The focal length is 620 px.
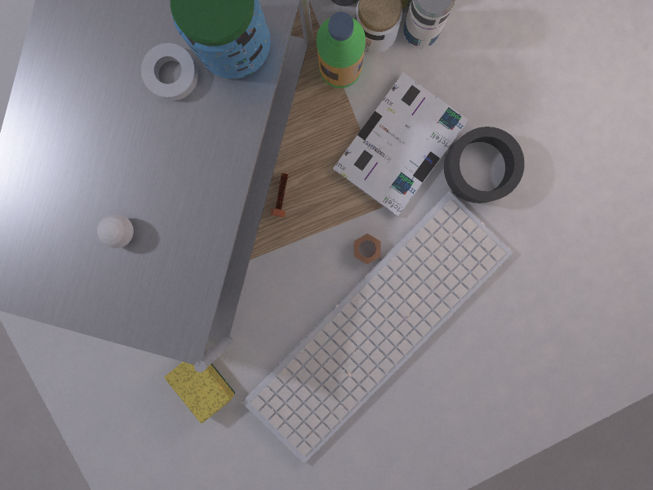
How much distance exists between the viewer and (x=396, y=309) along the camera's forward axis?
89.8 cm

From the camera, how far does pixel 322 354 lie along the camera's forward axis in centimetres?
89.8

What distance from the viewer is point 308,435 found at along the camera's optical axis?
0.90m

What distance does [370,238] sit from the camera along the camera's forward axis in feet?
2.92

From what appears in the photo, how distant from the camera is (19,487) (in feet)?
5.64

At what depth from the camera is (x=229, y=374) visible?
918 millimetres

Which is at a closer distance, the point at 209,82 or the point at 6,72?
the point at 209,82

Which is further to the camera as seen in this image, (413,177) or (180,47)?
(413,177)

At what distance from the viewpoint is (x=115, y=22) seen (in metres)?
0.73

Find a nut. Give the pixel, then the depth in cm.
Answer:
[376, 252], 89.1 cm

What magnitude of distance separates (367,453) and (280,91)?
1.800ft

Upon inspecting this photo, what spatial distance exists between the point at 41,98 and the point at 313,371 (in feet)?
1.67

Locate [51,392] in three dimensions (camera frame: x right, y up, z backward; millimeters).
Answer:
(-410, -220, -924)

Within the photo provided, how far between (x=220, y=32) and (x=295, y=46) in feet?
1.05

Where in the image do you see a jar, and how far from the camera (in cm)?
(379,22), 80.6 cm

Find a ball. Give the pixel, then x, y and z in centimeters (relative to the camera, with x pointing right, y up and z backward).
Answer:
(115, 230), at (-23.7, 1.6, -69.5)

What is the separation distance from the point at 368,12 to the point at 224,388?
1.815 ft

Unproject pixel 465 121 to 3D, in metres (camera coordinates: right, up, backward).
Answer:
(0.201, 0.178, -0.893)

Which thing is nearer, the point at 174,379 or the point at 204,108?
the point at 204,108

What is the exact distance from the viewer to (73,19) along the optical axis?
0.73 metres
